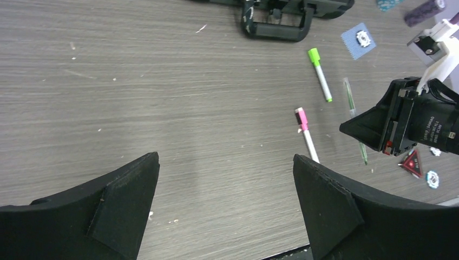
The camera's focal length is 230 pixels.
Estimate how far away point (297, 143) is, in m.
0.411
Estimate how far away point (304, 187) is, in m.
0.128
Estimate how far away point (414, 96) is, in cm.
27.1
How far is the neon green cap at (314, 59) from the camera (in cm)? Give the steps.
Physical span ≈ 3.4 cm
Opposite edges: (311, 48), (317, 65)
Span in pixels = √((317 - 311)² + (65 - 48)²) = 18 px
Distance = focal length · physical span / span in pixels = 230 · 3.4 / 18 = 43.4 cm
